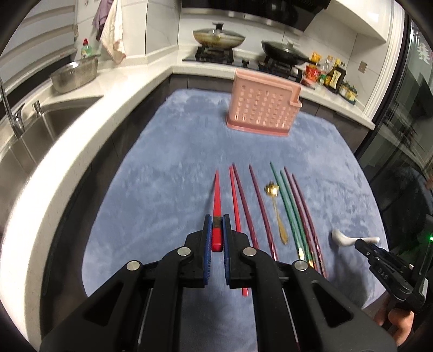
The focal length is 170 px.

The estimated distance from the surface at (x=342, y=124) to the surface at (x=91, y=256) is one hundred twenty-four centimetres.
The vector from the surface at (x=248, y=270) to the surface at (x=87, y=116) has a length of forty-six centimetres.
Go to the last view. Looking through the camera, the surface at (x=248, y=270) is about seven centimetres away.
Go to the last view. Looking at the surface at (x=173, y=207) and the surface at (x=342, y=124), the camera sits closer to the surface at (x=173, y=207).
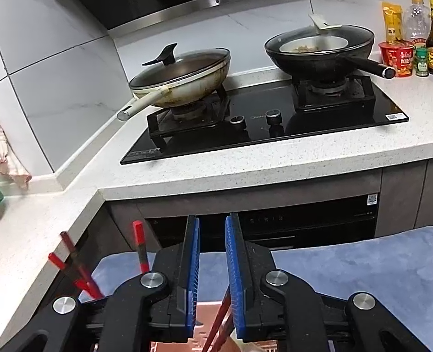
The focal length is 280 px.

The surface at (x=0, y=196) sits seventy-eight centimetres from the camera.
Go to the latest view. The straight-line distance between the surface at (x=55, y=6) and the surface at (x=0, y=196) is sixty-seven centimetres.
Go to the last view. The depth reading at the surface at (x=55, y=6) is sixty-nine centimetres.
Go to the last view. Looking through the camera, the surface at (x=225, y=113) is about eighty-four centimetres away.
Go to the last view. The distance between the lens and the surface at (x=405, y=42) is seventy-four centimetres.
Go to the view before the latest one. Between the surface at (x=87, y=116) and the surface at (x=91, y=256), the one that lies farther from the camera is the surface at (x=87, y=116).
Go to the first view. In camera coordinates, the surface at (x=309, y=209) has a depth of twenty-nine centimetres.
